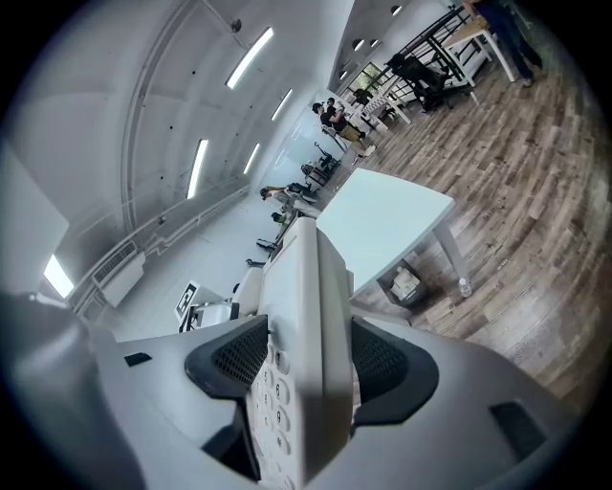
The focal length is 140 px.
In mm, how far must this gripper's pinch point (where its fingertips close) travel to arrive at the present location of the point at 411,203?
501

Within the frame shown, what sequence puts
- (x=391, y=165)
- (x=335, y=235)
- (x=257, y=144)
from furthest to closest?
(x=257, y=144) → (x=391, y=165) → (x=335, y=235)

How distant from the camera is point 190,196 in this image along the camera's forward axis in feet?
7.30

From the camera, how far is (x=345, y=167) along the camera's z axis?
3939mm

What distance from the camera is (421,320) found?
28.58 inches

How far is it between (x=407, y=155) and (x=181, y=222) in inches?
182.72

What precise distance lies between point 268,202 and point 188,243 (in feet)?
12.78

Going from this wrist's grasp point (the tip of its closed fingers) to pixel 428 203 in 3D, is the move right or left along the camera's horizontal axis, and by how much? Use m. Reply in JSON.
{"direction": "right", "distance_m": 0.363}

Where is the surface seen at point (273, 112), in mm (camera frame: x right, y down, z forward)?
(-1260, -4922, 4163)

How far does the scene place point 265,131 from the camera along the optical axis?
457.1 centimetres

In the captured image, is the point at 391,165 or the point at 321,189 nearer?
the point at 391,165

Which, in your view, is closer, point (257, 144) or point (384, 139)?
point (384, 139)

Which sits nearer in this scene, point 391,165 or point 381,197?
point 381,197

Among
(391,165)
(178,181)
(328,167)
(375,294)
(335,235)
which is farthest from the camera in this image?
(328,167)

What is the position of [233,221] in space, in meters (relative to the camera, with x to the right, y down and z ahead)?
(-2.320, -0.761, 4.266)

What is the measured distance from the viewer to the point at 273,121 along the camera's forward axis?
4370mm

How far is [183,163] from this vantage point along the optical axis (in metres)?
2.35

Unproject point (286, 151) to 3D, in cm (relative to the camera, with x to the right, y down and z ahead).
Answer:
(-81.1, -367.6, 506.2)

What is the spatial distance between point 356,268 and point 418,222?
0.834 ft

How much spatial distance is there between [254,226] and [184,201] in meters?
2.46

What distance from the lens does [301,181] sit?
220.83 inches

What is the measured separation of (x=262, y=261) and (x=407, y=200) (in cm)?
377.0

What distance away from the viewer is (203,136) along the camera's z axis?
2540 millimetres

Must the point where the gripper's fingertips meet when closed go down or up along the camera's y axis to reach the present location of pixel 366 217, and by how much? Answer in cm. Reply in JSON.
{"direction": "up", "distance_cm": 17.8}

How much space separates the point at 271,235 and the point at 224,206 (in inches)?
70.77

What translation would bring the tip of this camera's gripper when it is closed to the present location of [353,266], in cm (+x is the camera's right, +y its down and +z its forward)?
(17.9, 2.5, 41.6)

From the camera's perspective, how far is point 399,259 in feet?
1.21
